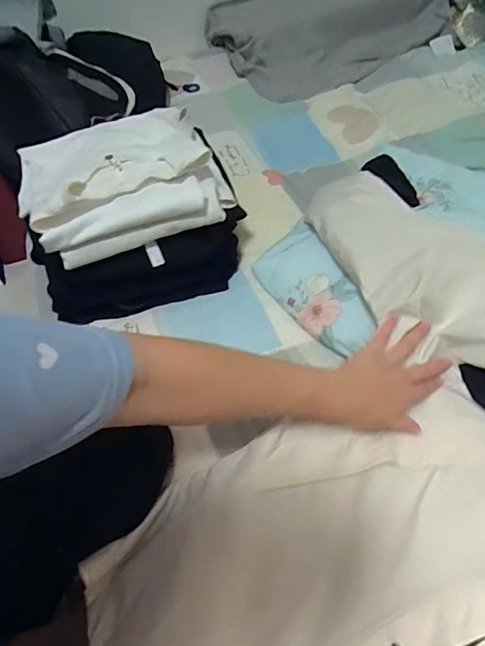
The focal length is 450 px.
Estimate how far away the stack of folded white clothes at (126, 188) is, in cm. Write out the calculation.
Opposite edges: (19, 215), (212, 153)
Physical span ≈ 27.0 cm
Span in pixels = √((212 − 19)² + (215 − 153)²) = 203 px
Depth = focal length × physical span ÷ span in pixels = 450 × 27.0 ÷ 203 = 59.9 cm
